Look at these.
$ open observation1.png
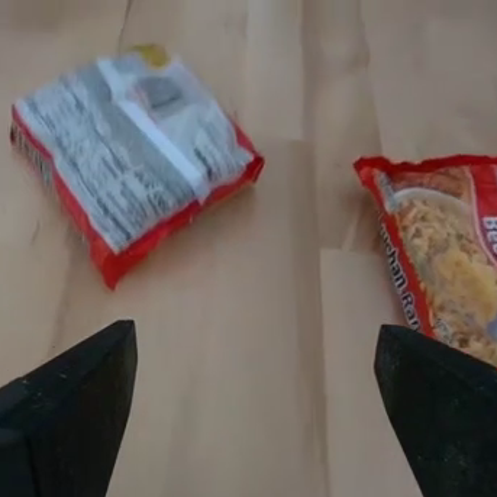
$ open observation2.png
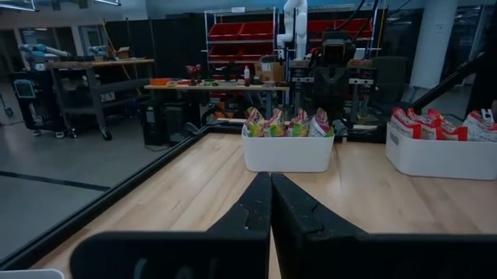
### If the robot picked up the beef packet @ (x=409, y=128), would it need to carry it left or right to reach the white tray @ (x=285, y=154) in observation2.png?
Left

